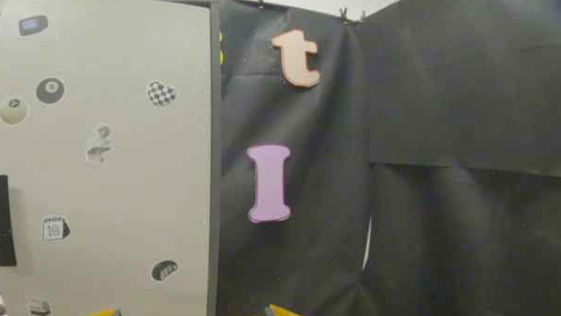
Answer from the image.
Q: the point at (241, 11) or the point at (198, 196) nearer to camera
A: point at (198, 196)
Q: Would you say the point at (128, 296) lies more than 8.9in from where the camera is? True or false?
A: true
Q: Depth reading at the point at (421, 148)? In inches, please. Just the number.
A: 36.9
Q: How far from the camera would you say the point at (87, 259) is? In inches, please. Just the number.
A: 14.4
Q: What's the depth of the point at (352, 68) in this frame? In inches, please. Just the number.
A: 47.5
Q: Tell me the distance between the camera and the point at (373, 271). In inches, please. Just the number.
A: 43.1
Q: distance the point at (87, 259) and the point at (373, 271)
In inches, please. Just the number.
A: 41.4
